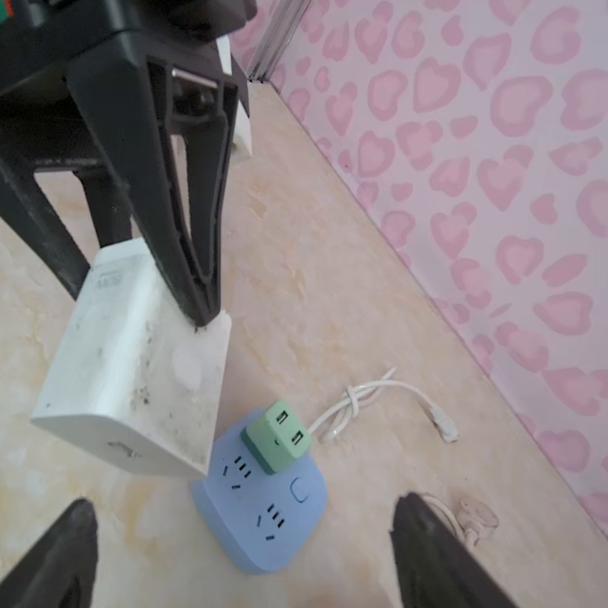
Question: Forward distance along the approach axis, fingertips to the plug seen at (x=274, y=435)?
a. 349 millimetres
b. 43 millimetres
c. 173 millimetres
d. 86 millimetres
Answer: c.

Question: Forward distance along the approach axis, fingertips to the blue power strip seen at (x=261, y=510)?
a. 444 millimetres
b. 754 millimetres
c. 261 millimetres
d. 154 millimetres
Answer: d.

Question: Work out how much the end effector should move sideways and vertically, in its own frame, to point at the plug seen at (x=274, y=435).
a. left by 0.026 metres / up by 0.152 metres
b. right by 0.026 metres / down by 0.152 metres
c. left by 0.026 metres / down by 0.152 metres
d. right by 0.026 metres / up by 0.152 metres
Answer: b.

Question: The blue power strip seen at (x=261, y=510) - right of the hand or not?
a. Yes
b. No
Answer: a.

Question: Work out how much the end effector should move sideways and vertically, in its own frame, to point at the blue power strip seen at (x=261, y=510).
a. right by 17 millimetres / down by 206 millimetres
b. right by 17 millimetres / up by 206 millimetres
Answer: a.

